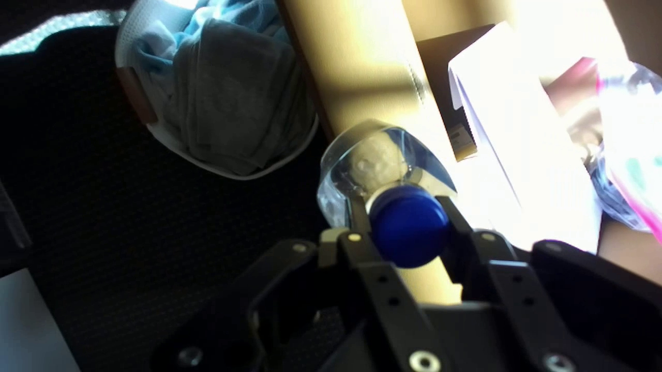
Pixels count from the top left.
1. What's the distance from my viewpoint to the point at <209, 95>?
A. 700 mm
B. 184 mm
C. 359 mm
A.
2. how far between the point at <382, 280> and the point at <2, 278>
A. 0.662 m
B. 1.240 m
B.
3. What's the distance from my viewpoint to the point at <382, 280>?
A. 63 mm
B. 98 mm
B.
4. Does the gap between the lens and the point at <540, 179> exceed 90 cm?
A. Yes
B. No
B.
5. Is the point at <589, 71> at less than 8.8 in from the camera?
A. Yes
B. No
B.
